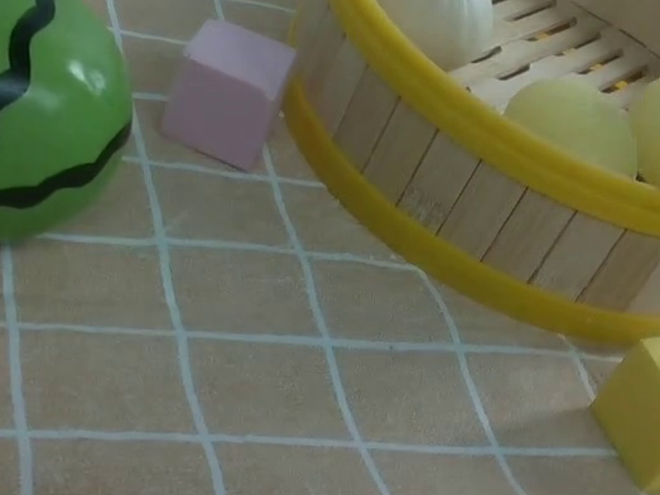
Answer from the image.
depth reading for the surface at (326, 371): 348 mm
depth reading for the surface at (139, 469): 296 mm
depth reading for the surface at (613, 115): 410 mm
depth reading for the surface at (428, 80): 374 mm
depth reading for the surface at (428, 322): 384 mm
